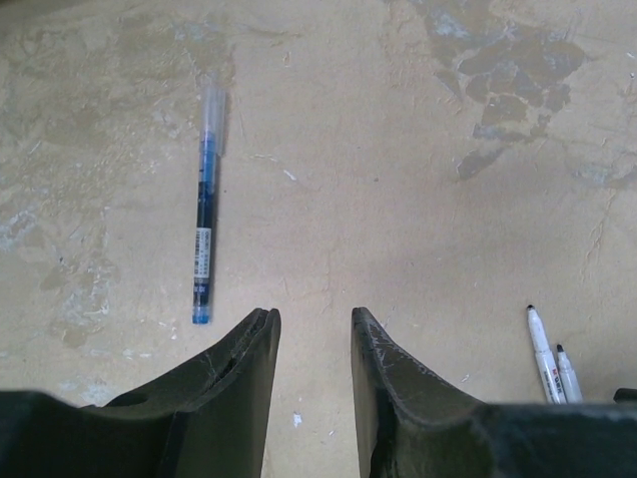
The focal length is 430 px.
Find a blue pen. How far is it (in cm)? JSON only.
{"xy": [212, 95], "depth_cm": 26.8}
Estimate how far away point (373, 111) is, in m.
0.272
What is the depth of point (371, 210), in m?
0.270
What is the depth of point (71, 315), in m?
0.263
